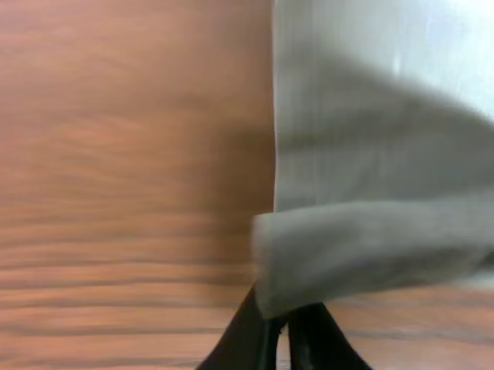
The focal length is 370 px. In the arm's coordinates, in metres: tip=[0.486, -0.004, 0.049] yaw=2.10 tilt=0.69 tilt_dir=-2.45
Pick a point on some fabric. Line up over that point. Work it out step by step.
Fabric: at (458, 75)
Where the gripper would land: (298, 280)
Gap right in the image ≈ 0.067 m
Gap up in the image ≈ 0.083 m
Image right, in the arm's axes = (cos(yaw), sin(yaw)) = (cos(2.10), sin(2.10)) = (-0.505, 0.863)
Image up, in the arm's axes = (-sin(yaw), cos(yaw)) = (-0.863, -0.505)
Move = gap right * image right + gap up * image up = 0.067 * (-0.505, 0.863) + 0.083 * (-0.863, -0.505) = (-0.105, 0.016) m
Goal = tip + move = (0.486, -0.004) + (-0.105, 0.016) = (0.381, 0.012) m
Length of the move = sqrt((-0.105)^2 + 0.016^2) = 0.106 m
Lined up already (within 0.02 m)? 0.106 >= 0.02, so no
